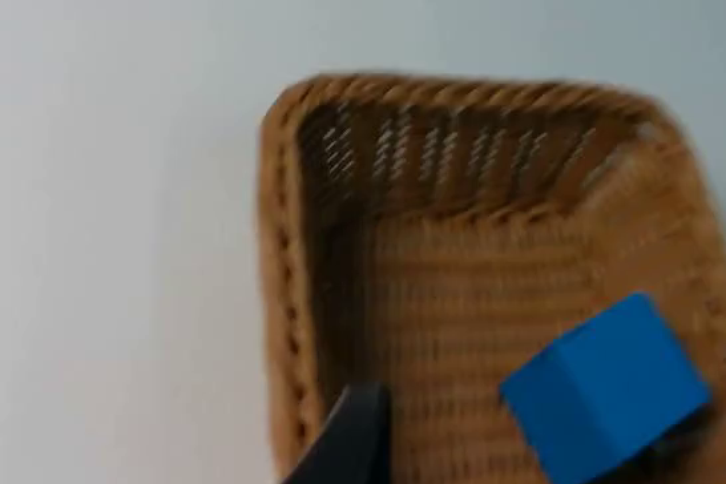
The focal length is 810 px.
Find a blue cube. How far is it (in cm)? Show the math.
Pixel: (605, 390)
Edges: (527, 442), (680, 343)
Apparent size = √((680 − 527)² + (442 − 343)²) = 182 px
Physical size ≈ 7.4 cm
Distance = focal length × physical size ÷ apparent size = 810 × 7.4 ÷ 182 = 32.9 cm
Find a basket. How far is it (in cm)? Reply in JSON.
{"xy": [452, 95], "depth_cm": 34.4}
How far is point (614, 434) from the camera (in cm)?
30.1
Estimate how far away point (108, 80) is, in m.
0.37
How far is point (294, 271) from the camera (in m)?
0.29
